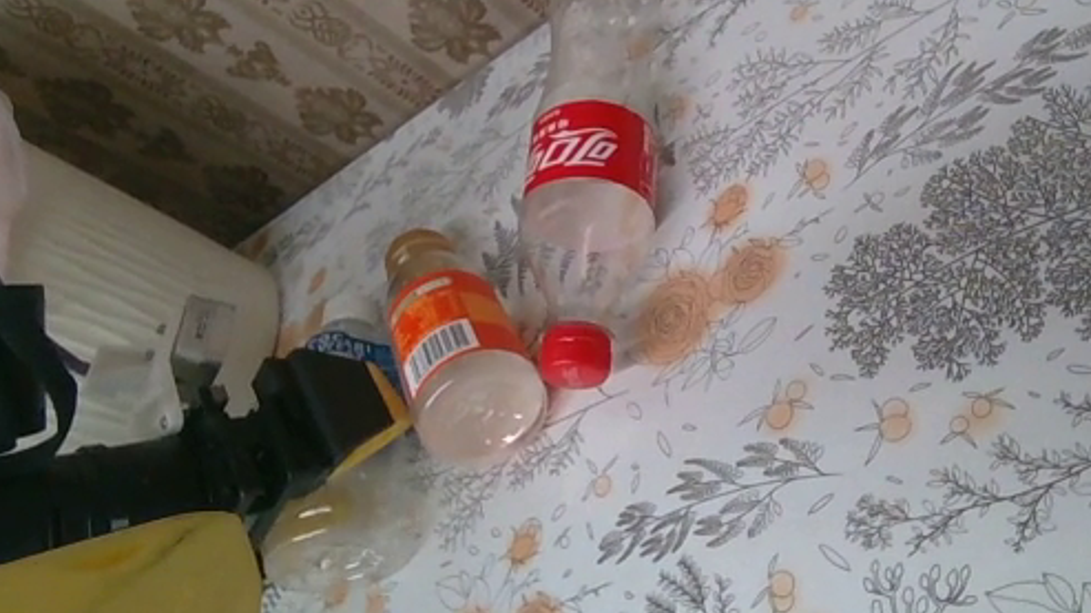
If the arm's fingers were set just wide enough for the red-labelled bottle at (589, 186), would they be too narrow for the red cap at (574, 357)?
No
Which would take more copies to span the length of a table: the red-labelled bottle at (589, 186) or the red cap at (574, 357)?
The red cap
